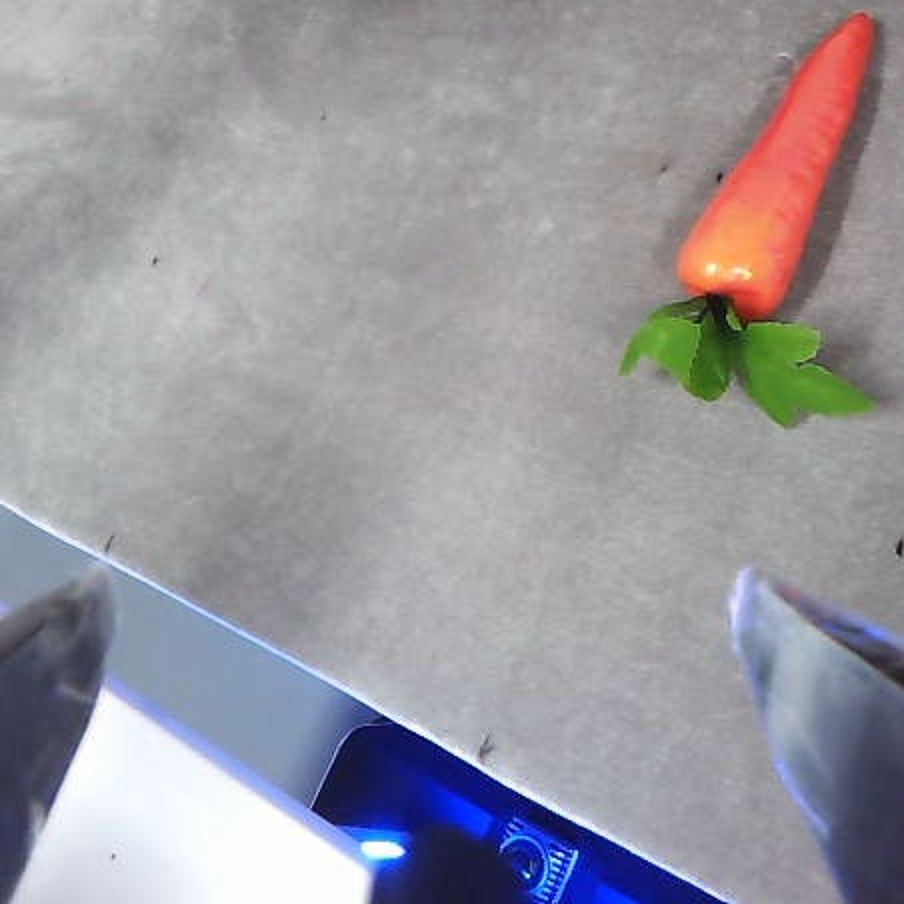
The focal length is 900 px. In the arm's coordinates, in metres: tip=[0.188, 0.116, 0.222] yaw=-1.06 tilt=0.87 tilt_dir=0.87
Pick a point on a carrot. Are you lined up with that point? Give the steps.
Carrot: pixel (775, 169)
Going straight down, the gripper lands at: (659, 738)
Gap right in the picture ≈ 0.066 m
Gap up in the picture ≈ 0.194 m
Picture right, in the arm's axes = (cos(yaw), sin(yaw)) = (cos(-1.06), sin(-1.06)) = (0.489, -0.872)
Picture up, in the arm's axes = (-sin(yaw), cos(yaw)) = (0.872, 0.489)
Move = gap right × picture right + gap up × picture up = 0.066 × (0.489, -0.872) + 0.194 × (0.872, 0.489) = (0.201, 0.037) m
Goal = tip + move = (0.188, 0.116) + (0.201, 0.037) = (0.389, 0.153) m
Length of the move = √(0.201² + 0.037²) = 0.204 m
Lined up (within 0.02 m)? 0.204 ≥ 0.02, so no
